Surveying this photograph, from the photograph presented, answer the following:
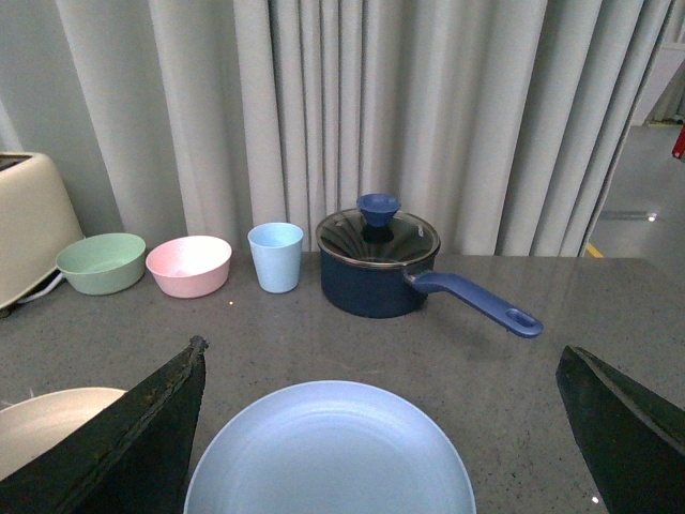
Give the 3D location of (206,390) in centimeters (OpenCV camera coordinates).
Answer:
(-14.8, 13.8, 45.8)

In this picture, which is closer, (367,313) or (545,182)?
(367,313)

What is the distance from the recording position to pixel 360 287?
549 millimetres

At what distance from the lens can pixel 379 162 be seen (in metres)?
0.668

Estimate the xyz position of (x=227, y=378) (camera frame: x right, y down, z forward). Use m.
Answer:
(-0.129, 0.130, 0.474)

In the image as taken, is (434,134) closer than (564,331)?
No

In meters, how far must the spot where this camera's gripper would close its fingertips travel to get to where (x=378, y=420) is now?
0.342

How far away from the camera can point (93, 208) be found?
2.320 feet

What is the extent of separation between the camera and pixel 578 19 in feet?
1.754

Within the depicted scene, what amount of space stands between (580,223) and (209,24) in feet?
2.132

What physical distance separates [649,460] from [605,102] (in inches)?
25.97

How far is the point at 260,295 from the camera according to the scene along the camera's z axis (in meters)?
0.622

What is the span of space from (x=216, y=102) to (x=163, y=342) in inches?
13.59

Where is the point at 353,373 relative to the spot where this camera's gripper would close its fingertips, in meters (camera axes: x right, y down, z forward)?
(0.004, 0.105, 0.388)

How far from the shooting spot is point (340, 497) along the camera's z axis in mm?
355

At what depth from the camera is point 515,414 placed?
441 millimetres

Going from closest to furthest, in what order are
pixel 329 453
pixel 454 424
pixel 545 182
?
pixel 329 453, pixel 454 424, pixel 545 182

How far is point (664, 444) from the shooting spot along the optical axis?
0.071 metres

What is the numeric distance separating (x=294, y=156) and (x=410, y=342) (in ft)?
1.042

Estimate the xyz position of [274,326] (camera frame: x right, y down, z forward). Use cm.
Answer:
(-9.0, 8.4, 55.9)

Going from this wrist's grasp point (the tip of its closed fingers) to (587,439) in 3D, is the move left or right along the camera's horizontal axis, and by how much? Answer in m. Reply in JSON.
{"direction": "right", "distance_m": 0.044}

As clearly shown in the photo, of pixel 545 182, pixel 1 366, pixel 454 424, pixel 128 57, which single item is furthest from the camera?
pixel 545 182

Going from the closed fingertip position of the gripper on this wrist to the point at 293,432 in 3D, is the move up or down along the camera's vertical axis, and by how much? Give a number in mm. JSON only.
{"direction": "down", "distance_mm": 139}

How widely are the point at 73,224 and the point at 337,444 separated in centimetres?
54.6

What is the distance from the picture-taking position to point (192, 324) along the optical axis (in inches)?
21.82

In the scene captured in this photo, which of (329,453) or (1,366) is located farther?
(1,366)

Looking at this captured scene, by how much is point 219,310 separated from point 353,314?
0.605ft
